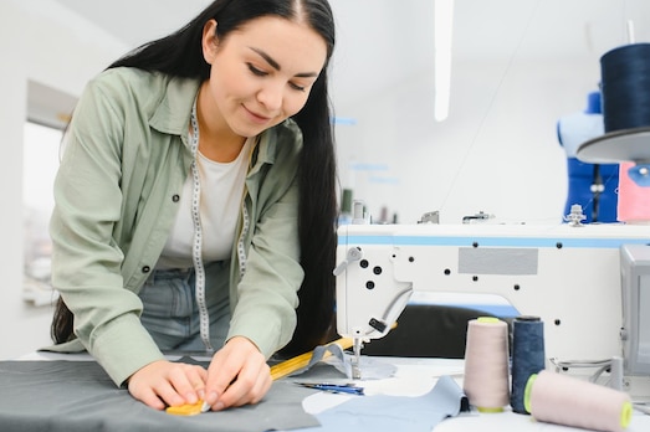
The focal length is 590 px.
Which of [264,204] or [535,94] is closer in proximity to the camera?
[264,204]

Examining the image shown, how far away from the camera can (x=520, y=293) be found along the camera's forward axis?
1.08m

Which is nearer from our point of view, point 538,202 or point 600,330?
point 600,330

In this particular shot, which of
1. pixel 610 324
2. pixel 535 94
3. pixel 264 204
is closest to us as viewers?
pixel 610 324

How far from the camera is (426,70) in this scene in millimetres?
6525

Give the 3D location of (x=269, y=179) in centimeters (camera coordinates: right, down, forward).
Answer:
(-12, -8, 129)

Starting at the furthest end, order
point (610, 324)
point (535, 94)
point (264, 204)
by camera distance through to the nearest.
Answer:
1. point (535, 94)
2. point (264, 204)
3. point (610, 324)

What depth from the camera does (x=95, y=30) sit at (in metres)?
3.97

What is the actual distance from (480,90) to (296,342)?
5.11 meters

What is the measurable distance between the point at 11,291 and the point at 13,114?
96 centimetres

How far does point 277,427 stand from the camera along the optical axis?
30.1 inches

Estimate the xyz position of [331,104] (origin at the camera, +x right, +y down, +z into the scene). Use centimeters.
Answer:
(1, -25, 131)

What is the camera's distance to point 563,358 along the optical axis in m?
1.06

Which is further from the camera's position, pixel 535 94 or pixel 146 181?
pixel 535 94

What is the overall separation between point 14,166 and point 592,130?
9.44 feet

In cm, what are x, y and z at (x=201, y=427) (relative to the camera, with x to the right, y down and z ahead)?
(-16, 27, 77)

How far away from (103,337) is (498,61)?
517 centimetres

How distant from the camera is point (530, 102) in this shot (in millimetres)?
6347

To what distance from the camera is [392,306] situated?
118cm

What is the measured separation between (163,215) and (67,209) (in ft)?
0.68

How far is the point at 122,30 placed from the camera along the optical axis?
13.4 feet

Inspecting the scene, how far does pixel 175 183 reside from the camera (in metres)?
1.19

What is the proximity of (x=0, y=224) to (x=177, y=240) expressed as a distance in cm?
234
